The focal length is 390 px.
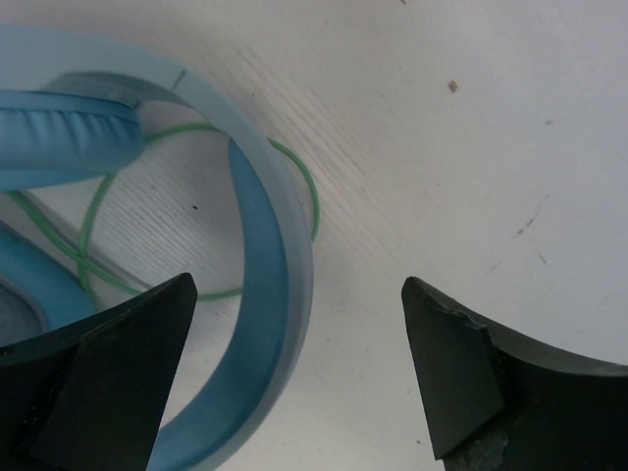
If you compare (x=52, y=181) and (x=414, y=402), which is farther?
(x=414, y=402)

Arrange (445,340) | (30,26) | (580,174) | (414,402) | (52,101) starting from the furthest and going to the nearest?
(414,402) → (580,174) → (30,26) → (52,101) → (445,340)

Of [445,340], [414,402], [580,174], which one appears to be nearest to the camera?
[445,340]

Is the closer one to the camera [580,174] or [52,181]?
[52,181]

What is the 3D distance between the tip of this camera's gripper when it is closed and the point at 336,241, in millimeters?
99

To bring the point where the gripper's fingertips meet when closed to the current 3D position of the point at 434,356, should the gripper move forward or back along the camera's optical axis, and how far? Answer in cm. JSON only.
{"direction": "back", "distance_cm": 3.5}

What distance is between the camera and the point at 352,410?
28.8 cm

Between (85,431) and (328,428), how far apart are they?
0.780 feet

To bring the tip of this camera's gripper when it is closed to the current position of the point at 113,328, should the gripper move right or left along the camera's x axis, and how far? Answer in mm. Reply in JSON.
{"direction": "left", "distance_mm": 43}

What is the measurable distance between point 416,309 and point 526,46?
0.195 meters

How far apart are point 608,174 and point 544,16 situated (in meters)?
0.119

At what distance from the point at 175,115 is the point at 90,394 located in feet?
0.532

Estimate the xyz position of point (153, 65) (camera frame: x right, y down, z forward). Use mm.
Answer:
(-53, -59, 127)

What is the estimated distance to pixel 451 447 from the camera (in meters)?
0.100

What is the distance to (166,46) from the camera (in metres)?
0.196

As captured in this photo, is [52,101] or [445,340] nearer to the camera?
[445,340]

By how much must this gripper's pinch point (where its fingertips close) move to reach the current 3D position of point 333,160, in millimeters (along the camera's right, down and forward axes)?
(18, -65, 80)

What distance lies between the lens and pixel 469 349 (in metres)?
0.090

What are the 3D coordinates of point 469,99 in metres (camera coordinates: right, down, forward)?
(0.095, -0.087, 0.234)

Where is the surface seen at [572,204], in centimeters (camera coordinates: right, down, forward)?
(18.3, -2.6, 27.0)

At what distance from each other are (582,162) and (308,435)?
276mm

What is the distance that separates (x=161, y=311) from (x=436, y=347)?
8.5 cm

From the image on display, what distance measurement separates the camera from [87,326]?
0.095 m

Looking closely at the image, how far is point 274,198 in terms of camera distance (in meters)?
0.134

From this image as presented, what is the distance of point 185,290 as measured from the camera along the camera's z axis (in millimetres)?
144

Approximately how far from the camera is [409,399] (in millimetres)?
295

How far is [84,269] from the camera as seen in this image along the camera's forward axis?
22.1 cm
